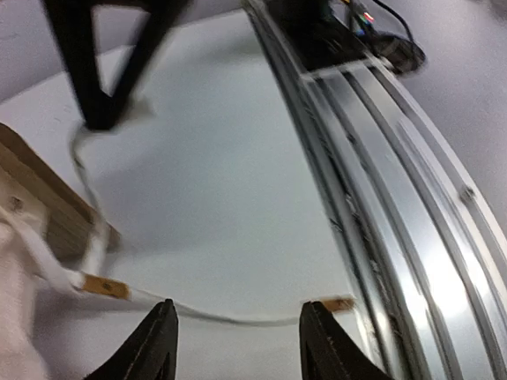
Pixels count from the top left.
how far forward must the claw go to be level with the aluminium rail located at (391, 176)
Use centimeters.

Estimated 11.6cm.

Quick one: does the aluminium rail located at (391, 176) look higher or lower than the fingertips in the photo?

In the photo, the aluminium rail located at (391, 176) appears higher than the fingertips.

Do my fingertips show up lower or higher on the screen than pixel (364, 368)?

The fingertips are higher in the frame.

